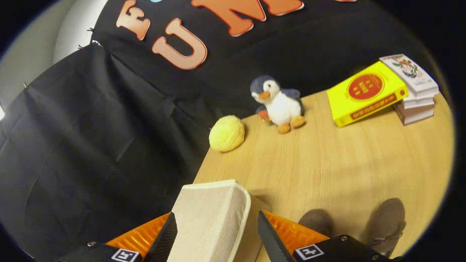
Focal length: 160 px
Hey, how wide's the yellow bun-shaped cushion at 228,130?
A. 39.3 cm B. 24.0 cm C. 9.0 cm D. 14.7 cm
D. 14.7 cm
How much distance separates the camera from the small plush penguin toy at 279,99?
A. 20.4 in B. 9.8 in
A. 20.4 in
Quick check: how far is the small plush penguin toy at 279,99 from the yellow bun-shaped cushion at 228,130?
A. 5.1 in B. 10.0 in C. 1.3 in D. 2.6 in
B. 10.0 in
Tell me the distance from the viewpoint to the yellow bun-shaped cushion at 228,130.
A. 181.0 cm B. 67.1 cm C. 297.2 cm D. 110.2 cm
B. 67.1 cm
